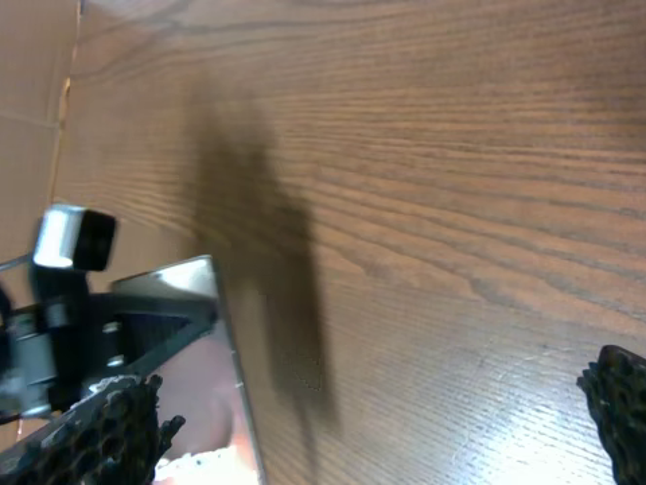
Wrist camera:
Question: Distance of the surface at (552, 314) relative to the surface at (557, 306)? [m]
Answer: 0.005 m

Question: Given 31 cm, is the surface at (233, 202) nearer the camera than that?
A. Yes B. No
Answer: B

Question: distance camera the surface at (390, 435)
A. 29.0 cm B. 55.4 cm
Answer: A

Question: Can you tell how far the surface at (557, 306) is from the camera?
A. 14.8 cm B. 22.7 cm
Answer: B

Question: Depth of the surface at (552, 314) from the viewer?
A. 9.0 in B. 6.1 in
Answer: A

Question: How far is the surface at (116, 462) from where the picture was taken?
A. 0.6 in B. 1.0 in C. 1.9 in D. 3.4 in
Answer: D

